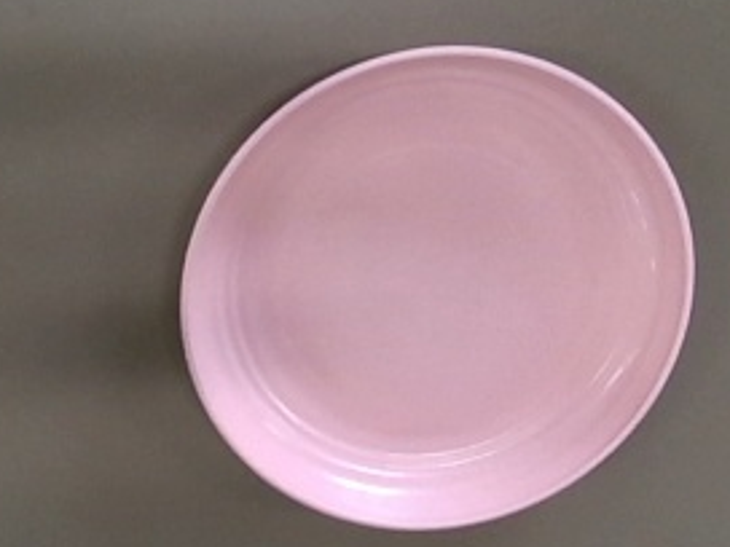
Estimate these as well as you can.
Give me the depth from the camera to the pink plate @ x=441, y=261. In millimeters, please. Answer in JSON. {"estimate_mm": 418}
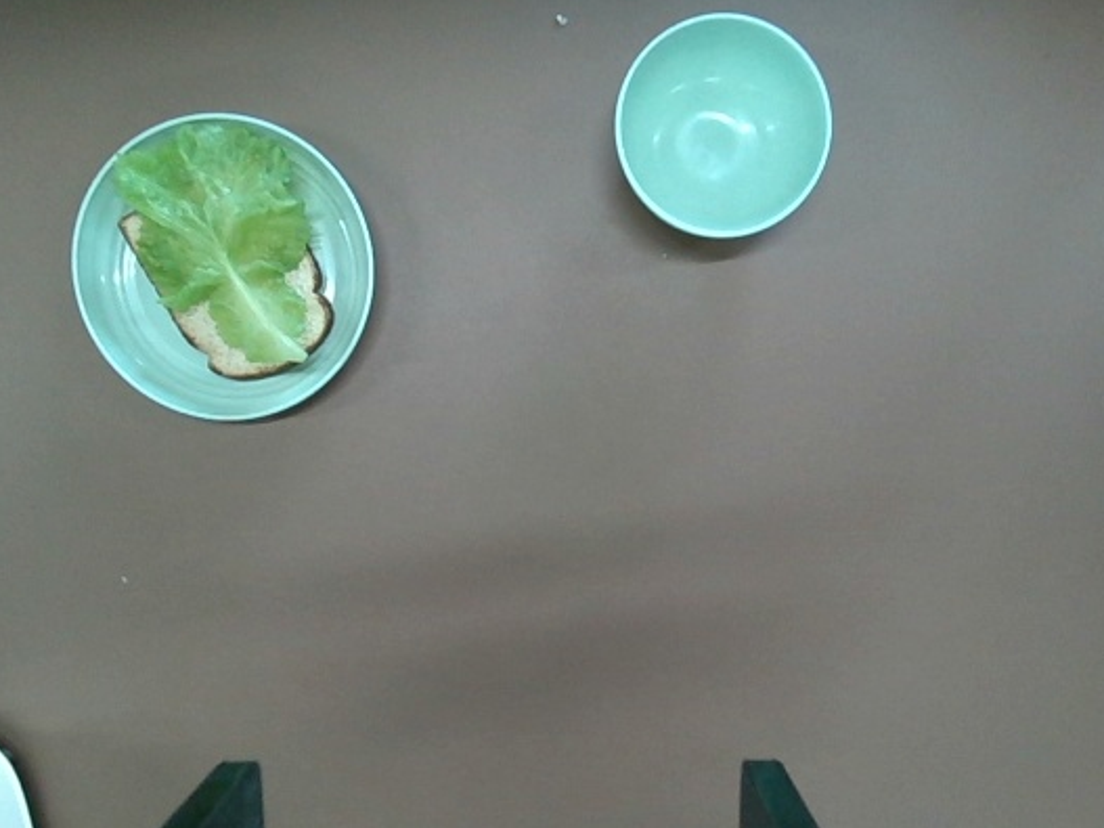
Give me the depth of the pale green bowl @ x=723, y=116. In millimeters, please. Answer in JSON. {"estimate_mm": 537}
